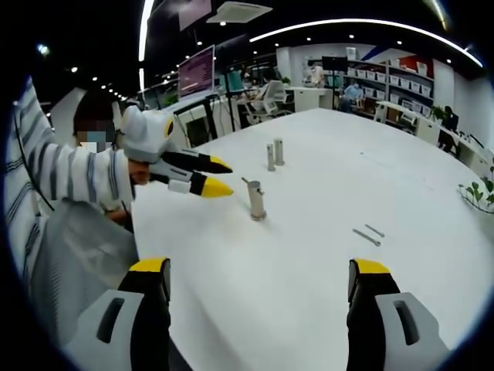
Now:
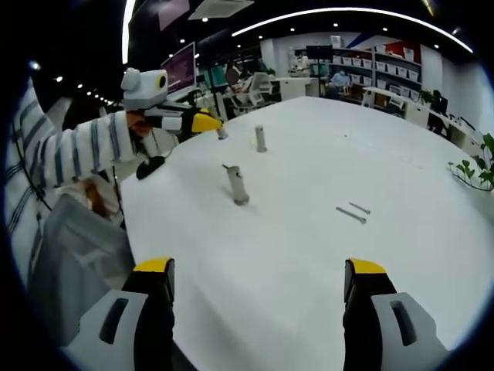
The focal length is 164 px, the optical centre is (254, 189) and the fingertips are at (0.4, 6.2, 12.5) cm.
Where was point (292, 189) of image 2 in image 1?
[310, 208]
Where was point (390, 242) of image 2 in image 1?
[401, 265]
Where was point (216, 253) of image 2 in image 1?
[230, 268]
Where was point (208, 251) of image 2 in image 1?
[221, 266]
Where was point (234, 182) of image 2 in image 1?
[253, 198]
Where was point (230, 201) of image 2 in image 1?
[247, 216]
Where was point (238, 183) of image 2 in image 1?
[258, 199]
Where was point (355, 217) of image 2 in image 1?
[371, 240]
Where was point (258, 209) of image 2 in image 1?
[275, 226]
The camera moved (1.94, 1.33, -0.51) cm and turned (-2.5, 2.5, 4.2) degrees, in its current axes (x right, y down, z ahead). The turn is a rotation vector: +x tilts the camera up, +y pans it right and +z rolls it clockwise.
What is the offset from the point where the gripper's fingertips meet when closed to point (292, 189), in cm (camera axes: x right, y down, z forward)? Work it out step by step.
Same point in image 1: (310, 208)
Lens distortion: too large to triangulate
Estimated depth ≈ 28.1 cm
Right of the camera ≈ 6.7 cm
Down from the camera ≈ 0.1 cm
Offset = (right, down, depth) − fingertips = (6.7, 0.1, 28.1) − (0.4, 6.2, 12.5) = (6.3, -6.1, 15.6) cm
If I closed now, would that point be between the fingertips? no
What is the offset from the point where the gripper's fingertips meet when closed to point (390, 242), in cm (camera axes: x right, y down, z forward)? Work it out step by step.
Same point in image 1: (401, 265)
Lens distortion: too large to triangulate
Estimated depth ≈ 16.3 cm
Right of the camera ≈ 19.3 cm
Down from the camera ≈ 7.5 cm
Offset = (right, down, depth) − fingertips = (19.3, 7.5, 16.3) − (0.4, 6.2, 12.5) = (18.9, 1.3, 3.8) cm
If I closed now, would that point be between the fingertips? no
